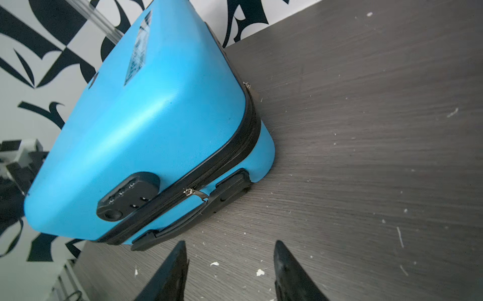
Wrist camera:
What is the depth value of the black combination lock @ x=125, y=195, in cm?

16.8 centimetres.

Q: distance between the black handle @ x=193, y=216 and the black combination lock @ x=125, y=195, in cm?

About 9.4 centimetres apart.

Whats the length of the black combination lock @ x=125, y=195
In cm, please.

7.5 centimetres end to end.

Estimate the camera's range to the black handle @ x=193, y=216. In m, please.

I'd say 0.233 metres.

